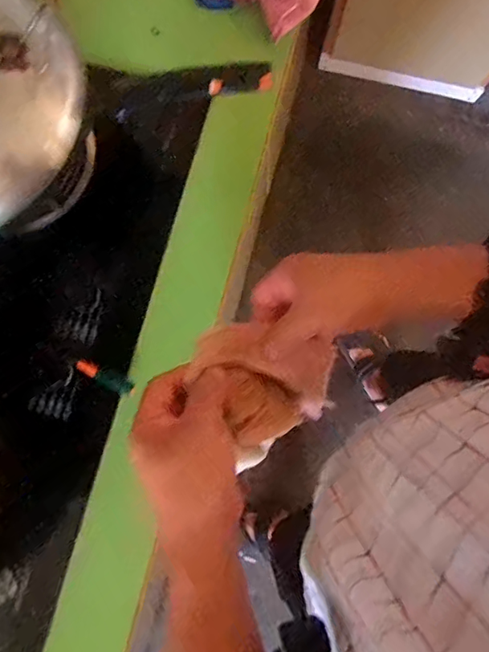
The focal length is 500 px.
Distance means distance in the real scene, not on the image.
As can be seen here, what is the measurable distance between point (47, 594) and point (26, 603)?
22mm

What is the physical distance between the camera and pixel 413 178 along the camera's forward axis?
58.28 inches

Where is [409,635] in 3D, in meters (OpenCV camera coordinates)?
(0.082, 0.143, 0.279)

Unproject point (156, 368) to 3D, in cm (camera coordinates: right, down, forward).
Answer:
(-10.6, 3.9, 64.5)

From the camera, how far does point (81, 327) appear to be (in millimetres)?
662

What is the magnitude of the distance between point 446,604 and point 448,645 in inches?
0.69

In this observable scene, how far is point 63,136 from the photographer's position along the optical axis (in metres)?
0.53

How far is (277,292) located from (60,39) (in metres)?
0.37

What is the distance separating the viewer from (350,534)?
0.36 meters

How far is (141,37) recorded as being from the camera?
65.3 centimetres

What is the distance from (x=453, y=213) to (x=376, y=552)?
139.2 centimetres

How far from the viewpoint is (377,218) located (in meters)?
1.56

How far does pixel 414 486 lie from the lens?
329 mm

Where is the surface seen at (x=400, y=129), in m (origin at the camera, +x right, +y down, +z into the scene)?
(0.488, -0.621, 1.422)

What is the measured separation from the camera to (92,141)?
642mm

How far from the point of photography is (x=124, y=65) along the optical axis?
2.147ft

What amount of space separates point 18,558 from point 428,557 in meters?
0.51

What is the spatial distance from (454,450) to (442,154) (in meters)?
1.35
